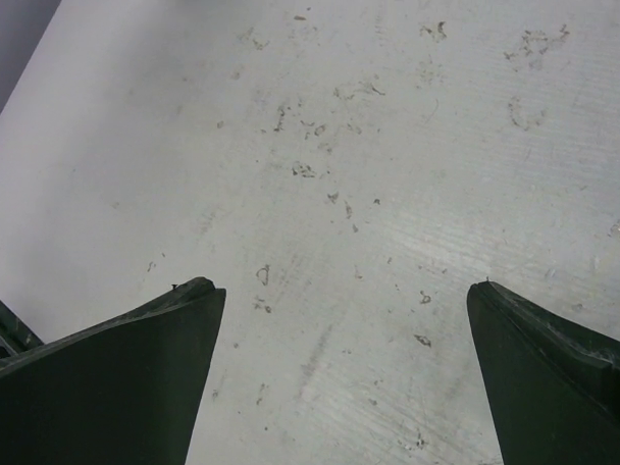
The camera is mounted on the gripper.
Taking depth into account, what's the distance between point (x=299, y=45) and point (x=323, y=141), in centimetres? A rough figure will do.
10cm

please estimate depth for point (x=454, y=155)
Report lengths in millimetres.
267mm

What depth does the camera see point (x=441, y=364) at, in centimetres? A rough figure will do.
24cm

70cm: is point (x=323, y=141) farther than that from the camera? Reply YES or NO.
NO

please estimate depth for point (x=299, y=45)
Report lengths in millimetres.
360mm

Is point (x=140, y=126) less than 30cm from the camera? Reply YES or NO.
NO

